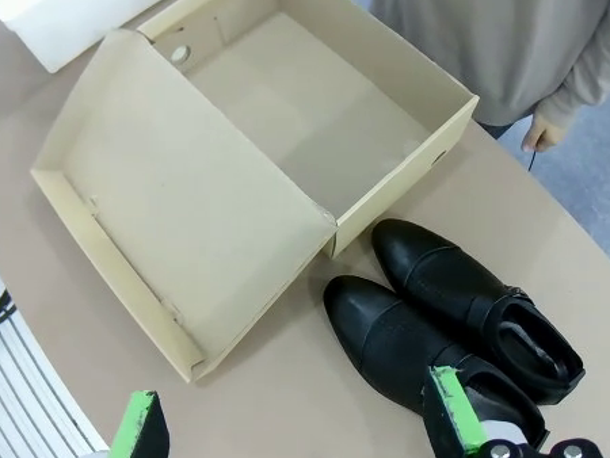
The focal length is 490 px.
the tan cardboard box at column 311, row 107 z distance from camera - 0.620 m
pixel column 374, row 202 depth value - 0.488 m
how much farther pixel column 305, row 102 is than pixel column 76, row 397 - 0.112 m
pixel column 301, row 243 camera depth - 0.449 m
